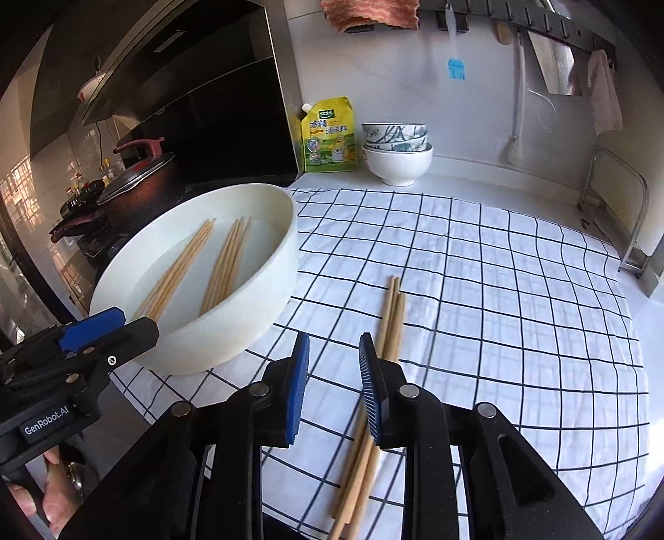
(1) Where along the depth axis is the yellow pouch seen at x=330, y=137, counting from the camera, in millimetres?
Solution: 503 mm, roughly.
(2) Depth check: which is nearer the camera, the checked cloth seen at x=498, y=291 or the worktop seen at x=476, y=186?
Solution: The checked cloth is in front.
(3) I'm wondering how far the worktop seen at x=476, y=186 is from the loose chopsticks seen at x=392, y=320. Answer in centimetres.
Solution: Roughly 38.1 cm.
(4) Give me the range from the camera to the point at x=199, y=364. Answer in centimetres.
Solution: Its depth is about 19.6 cm.
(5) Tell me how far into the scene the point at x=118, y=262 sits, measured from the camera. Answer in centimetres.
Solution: Roughly 27.3 cm.
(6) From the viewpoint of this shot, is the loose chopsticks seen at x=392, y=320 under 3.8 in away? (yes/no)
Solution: No
